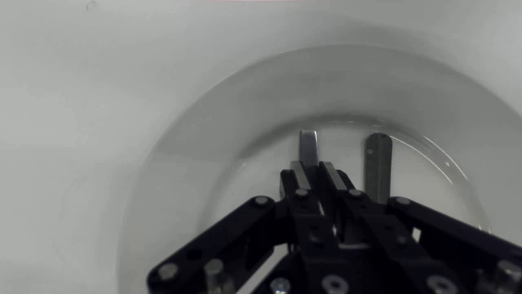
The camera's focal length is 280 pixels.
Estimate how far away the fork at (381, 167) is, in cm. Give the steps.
Real span ≈ 1.6 cm
Endpoints: (364, 167), (391, 168)
Span in the image = √((391 - 364)² + (168 - 167)²) = 27 px
Depth = focal length · real span / span in the image = 280 · 1.6 / 27 = 16.6 cm
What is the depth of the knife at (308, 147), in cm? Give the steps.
Real span ≈ 2.2 cm
Endpoints: (308, 130), (308, 166)
Span in the image = 166 - 130 = 36 px
Depth = focal length · real span / span in the image = 280 · 2.2 / 36 = 17.1 cm
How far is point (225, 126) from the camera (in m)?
0.166
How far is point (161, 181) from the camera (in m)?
0.160
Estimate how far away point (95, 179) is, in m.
0.187
